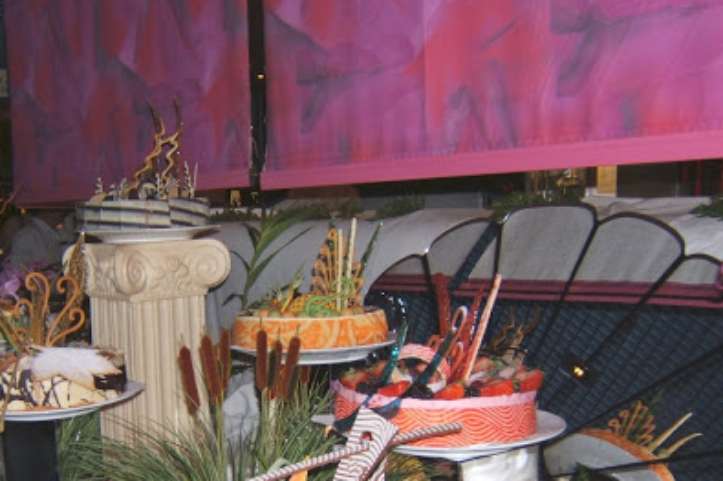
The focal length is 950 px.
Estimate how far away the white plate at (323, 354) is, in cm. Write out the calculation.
Endpoints: (231, 350), (395, 341)
Real size ~ 28.9 cm
Size in the image = sqrt((395 - 231)**2 + (350 - 341)**2) = 164 px
Depth = focal length * real size / size in the image = 950 * 28.9 / 164 = 167.4 cm
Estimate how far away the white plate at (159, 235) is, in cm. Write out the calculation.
Endpoints: (85, 238), (217, 232)
Real size ~ 24.3 cm
Size in the image = sqrt((217 - 85)**2 + (238 - 232)**2) = 132 px
Depth = focal length * real size / size in the image = 950 * 24.3 / 132 = 174.9 cm
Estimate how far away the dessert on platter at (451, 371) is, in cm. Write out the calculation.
Endpoints: (334, 382), (543, 382)
Real size ~ 26.6 cm
Size in the image = 543 - 334 = 209 px
Depth = focal length * real size / size in the image = 950 * 26.6 / 209 = 120.9 cm
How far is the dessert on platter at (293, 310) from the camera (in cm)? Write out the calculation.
Endpoints: (232, 329), (389, 329)
Real size ~ 29.0 cm
Size in the image = 389 - 232 = 157 px
Depth = focal length * real size / size in the image = 950 * 29.0 / 157 = 175.5 cm
